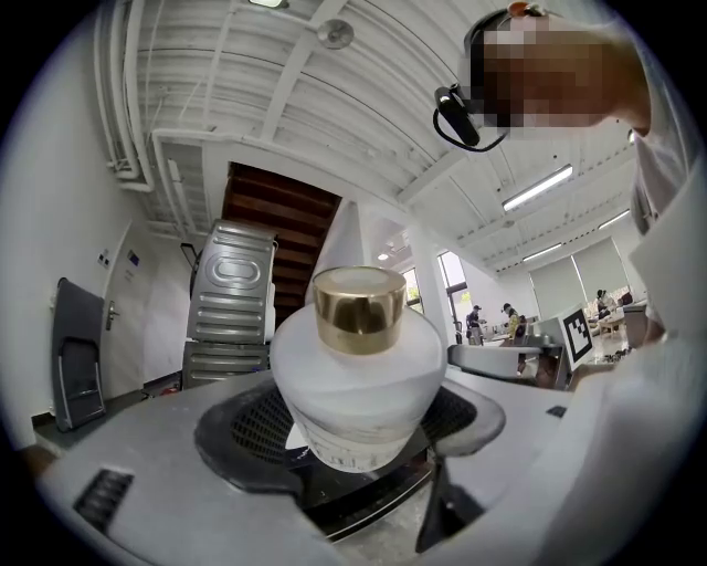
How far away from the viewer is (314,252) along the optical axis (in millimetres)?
2302

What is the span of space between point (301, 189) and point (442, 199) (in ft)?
6.392

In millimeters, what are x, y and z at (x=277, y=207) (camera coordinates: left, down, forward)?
(899, -892, 1761)

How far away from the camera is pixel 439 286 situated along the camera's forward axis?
1.794 m

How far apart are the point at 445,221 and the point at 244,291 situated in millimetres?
3050

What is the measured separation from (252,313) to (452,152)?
2419 millimetres

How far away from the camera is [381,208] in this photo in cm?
197.1

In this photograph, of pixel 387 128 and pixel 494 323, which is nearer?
pixel 387 128

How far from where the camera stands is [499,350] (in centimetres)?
13.0

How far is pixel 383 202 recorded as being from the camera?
188.6 centimetres

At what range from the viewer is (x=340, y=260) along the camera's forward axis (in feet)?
6.427

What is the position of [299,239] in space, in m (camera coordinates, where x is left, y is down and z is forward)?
(0.710, -0.570, 2.078)

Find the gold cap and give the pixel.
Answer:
(358, 313)

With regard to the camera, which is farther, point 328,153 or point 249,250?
point 328,153

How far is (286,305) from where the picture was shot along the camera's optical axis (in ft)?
8.817

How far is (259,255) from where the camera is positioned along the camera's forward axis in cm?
108.6

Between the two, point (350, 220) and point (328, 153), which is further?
point (350, 220)

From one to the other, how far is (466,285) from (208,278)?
7.575 meters
